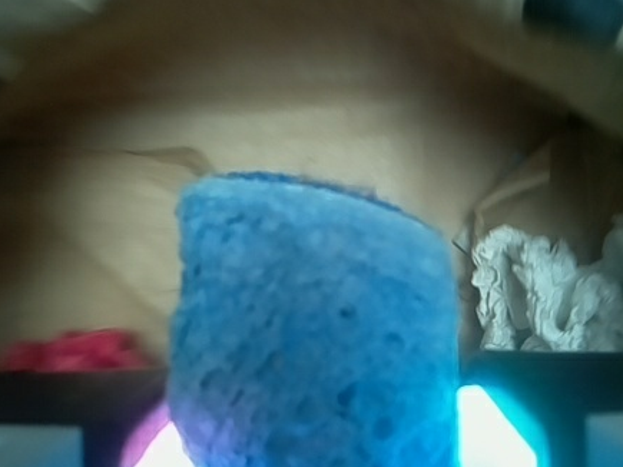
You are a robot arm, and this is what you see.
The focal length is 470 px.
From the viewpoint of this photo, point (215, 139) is 17 centimetres away.
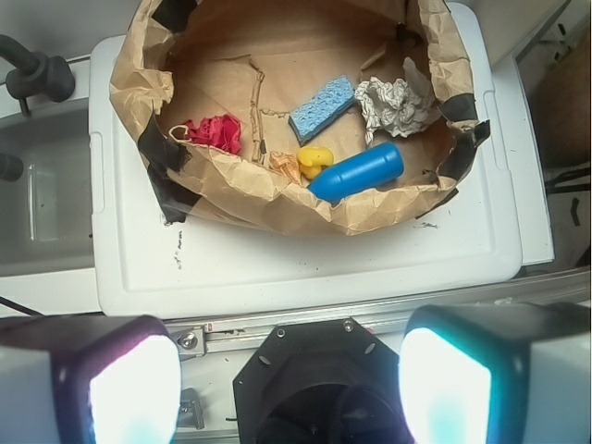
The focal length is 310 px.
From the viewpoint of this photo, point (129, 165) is 29 centimetres away.
